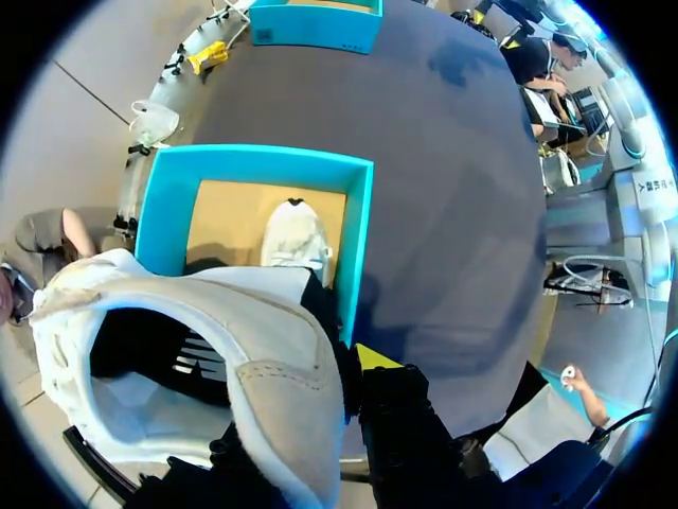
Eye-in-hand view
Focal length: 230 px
- I'm trying to figure out if pixel (x=462, y=129) or pixel (x=357, y=243) is closer to the camera. Which? Tell me briefly.
- Closer: pixel (x=357, y=243)
- how far between pixel (x=357, y=243) and pixel (x=245, y=222)
Tell me briefly.
- Looks like 21.6cm.
- Work out how far pixel (x=409, y=164) is from the camera's viewpoint. Answer in a sentence.
- It's about 40.4cm away.
- Does pixel (x=452, y=369) lie beyond 90cm of the camera?
- No
- which is deeper pixel (x=453, y=399) or pixel (x=243, y=117)
Answer in a sentence.
- Pixel (x=453, y=399) is further.
- What depth would a depth sensor at the camera report for pixel (x=245, y=222)? Answer in a sentence.
- Its depth is about 36.1cm.
- How far apart are pixel (x=462, y=129) and pixel (x=453, y=399) in real space, point to point? Tell me briefly.
- Best guess: 67.6cm.
